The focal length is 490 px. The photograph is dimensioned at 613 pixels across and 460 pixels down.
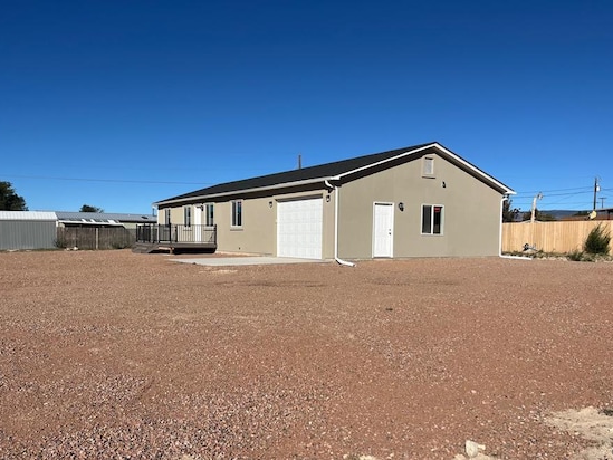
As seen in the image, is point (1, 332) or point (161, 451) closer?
point (161, 451)

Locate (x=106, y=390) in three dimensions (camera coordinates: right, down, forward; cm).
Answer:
(-158, 127, 386)

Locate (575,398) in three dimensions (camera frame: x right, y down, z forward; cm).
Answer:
(213, 133, 389)

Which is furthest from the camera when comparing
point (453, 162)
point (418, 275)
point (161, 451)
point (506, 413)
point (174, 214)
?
point (174, 214)

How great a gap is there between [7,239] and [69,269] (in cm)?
2492

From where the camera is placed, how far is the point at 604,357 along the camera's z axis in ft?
16.2

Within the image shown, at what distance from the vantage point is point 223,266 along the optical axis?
14.6m

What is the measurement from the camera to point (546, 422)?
11.3 ft

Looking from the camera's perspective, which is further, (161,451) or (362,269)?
(362,269)

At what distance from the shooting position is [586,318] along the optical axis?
676 centimetres

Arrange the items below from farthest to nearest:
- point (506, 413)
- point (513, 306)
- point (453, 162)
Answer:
point (453, 162) > point (513, 306) > point (506, 413)

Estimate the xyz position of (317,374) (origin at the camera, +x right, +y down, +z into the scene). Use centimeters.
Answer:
(10, 128, 432)

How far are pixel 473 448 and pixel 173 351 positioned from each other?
10.1 ft

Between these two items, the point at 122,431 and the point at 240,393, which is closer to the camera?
the point at 122,431

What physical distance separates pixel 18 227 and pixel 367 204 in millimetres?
29208

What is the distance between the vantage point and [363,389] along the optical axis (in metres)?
4.00

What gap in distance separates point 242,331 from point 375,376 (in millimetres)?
2102

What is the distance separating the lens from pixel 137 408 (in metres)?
3.54

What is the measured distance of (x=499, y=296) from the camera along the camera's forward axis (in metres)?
8.71

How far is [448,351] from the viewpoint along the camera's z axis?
5078 mm

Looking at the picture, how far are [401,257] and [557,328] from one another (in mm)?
11596

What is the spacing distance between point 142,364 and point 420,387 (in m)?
2.51

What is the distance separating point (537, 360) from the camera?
4.82 meters
